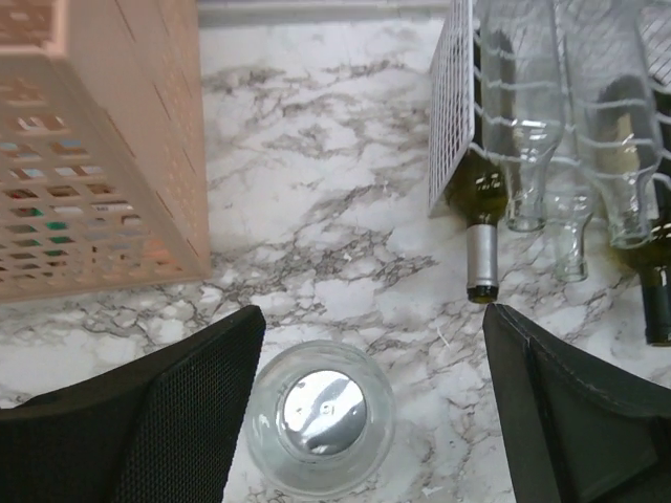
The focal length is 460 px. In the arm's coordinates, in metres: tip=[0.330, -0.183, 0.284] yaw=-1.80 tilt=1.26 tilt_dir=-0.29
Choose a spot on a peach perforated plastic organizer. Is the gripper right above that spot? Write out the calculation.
Peach perforated plastic organizer: pixel (78, 157)
Spot straight below the gripper: (331, 392)
Error right in the picture ≈ -0.141 m
Error up in the picture ≈ 0.094 m
Picture right, in the arm's axes = (cos(yaw), sin(yaw)) = (cos(-1.80), sin(-1.80)) = (-0.227, -0.974)
Picture up, in the arm's axes = (-sin(yaw), cos(yaw)) = (0.974, -0.227)
Move = error right * picture right + error up * picture up = -0.141 * (-0.227, -0.974) + 0.094 * (0.974, -0.227) = (0.124, 0.116) m
Goal = tip + move = (0.330, -0.183) + (0.124, 0.116) = (0.454, -0.067) m
Distance to move = sqrt(0.124^2 + 0.116^2) = 0.170 m
Lined up (within 0.02 m)? 0.170 >= 0.02, so no
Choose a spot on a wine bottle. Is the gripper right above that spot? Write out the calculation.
Wine bottle: pixel (651, 259)
Spot straight below the gripper: (331, 392)
Error right in the picture ≈ 0.305 m
Error up in the picture ≈ 0.123 m
Picture right, in the arm's axes = (cos(yaw), sin(yaw)) = (cos(-1.80), sin(-1.80)) = (-0.227, -0.974)
Picture up, in the arm's axes = (-sin(yaw), cos(yaw)) = (0.974, -0.227)
Move = error right * picture right + error up * picture up = 0.305 * (-0.227, -0.974) + 0.123 * (0.974, -0.227) = (0.051, -0.325) m
Goal = tip + move = (0.330, -0.183) + (0.051, -0.325) = (0.381, -0.508) m
Distance to move = sqrt(0.051^2 + (-0.325)^2) = 0.329 m
Lined up (within 0.02 m)? 0.329 >= 0.02, so no
